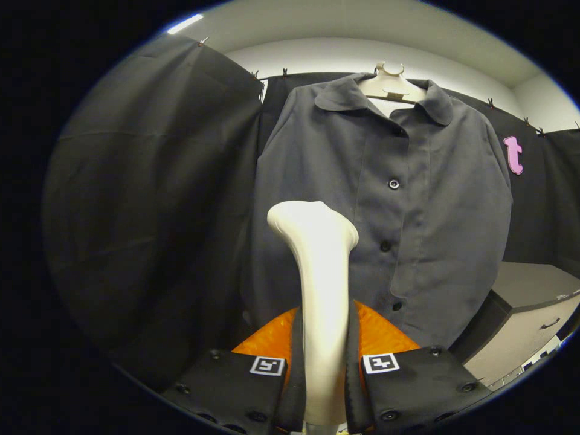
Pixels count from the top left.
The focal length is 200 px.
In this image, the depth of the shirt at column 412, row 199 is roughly 9.1 in.
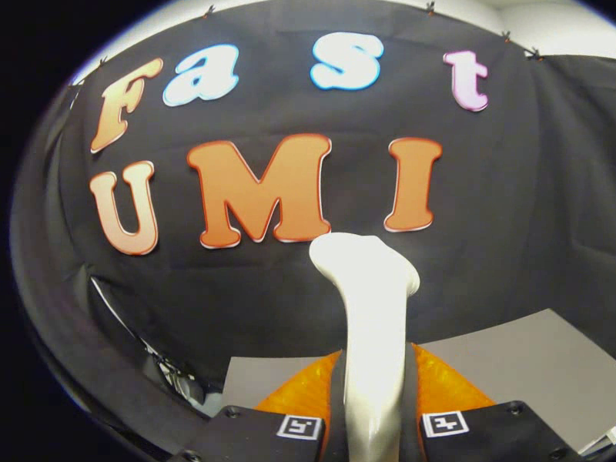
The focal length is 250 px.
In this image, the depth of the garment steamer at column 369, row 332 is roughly 4.4 in.
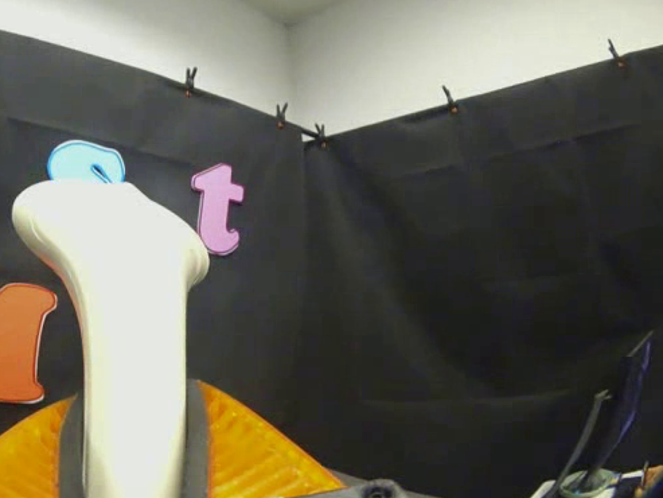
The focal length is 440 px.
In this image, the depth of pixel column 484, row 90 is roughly 66.8 in.
